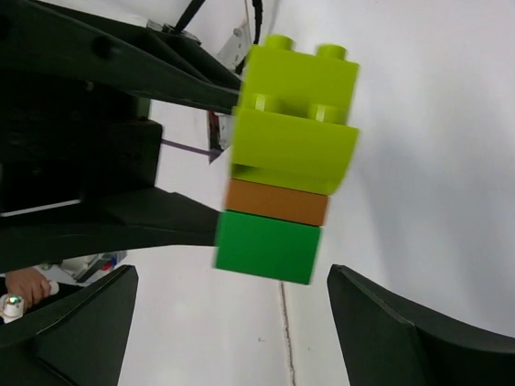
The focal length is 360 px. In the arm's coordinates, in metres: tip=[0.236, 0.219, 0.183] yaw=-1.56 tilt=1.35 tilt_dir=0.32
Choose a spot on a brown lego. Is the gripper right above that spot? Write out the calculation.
Brown lego: pixel (248, 197)
Spot straight below the gripper: (453, 303)
Offset right in the image ≈ 0.043 m, ignoring height (the point only appears left of the landing spot because of the viewpoint)
Offset up in the image ≈ 0.015 m
Image right, in the arm's axes = (cos(yaw), sin(yaw)) = (cos(-1.56), sin(-1.56)) = (0.011, -1.000)
Image up, in the arm's axes = (-sin(yaw), cos(yaw)) = (1.000, 0.011)
Move = offset right · image right + offset up · image up = 0.043 · (0.011, -1.000) + 0.015 · (1.000, 0.011) = (0.015, -0.043) m
Target = tip + move = (0.236, 0.219) + (0.015, -0.043) = (0.251, 0.176) m
Distance to move = √(0.015² + (-0.043)²) = 0.046 m
Lined up (within 0.02 m)? 0.046 ≥ 0.02, so no
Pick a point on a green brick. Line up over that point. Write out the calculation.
Green brick: pixel (259, 246)
Spot straight below the gripper: (453, 303)
Offset right in the image ≈ 0.038 m, ignoring height (the point only appears left of the landing spot because of the viewpoint)
Offset up in the image ≈ 0.002 m
Image right, in the arm's axes = (cos(yaw), sin(yaw)) = (cos(-1.56), sin(-1.56)) = (0.011, -1.000)
Image up, in the arm's axes = (-sin(yaw), cos(yaw)) = (1.000, 0.011)
Move = offset right · image right + offset up · image up = 0.038 · (0.011, -1.000) + 0.002 · (1.000, 0.011) = (0.002, -0.038) m
Target = tip + move = (0.236, 0.219) + (0.002, -0.038) = (0.238, 0.181) m
Distance to move = √(0.002² + (-0.038)²) = 0.038 m
Lined up to begin with (within 0.02 m)? 0.038 ≥ 0.02, so no
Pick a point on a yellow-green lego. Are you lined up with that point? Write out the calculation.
Yellow-green lego: pixel (293, 142)
Spot straight below the gripper: (453, 303)
Offset right in the image ≈ 0.062 m, ignoring height (the point only appears left of the landing spot because of the viewpoint)
Offset up in the image ≈ 0.023 m
Image right, in the arm's axes = (cos(yaw), sin(yaw)) = (cos(-1.56), sin(-1.56)) = (0.011, -1.000)
Image up, in the arm's axes = (-sin(yaw), cos(yaw)) = (1.000, 0.011)
Move = offset right · image right + offset up · image up = 0.062 · (0.011, -1.000) + 0.023 · (1.000, 0.011) = (0.024, -0.062) m
Target = tip + move = (0.236, 0.219) + (0.024, -0.062) = (0.260, 0.157) m
Distance to move = √(0.024² + (-0.062)²) = 0.066 m
Lined up (within 0.02 m)? 0.066 ≥ 0.02, so no
